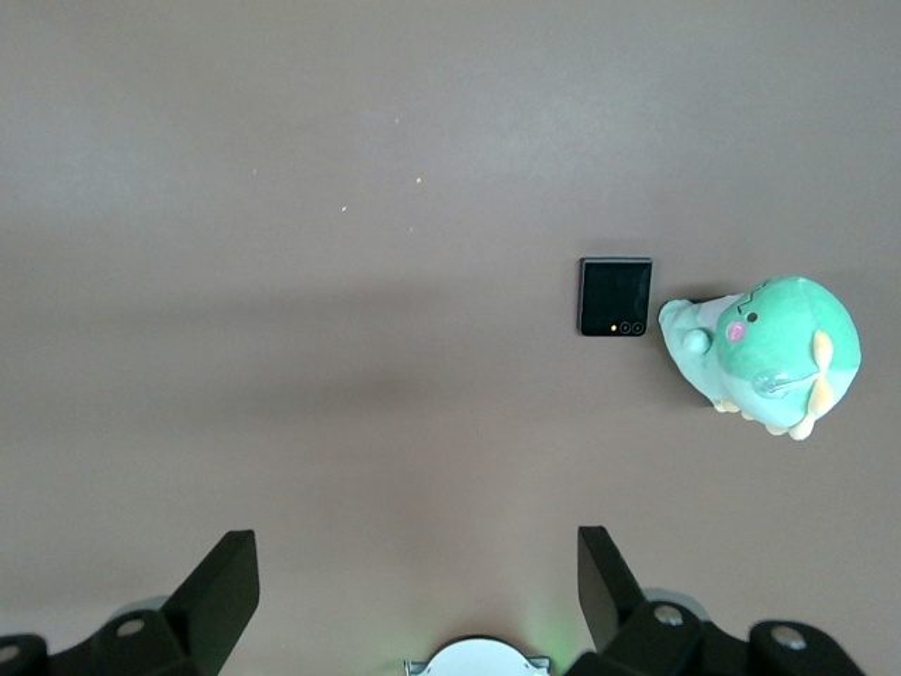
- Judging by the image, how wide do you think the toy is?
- About 15.7 cm, judging by the image.
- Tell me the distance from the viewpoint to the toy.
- 42.1 cm from the camera.
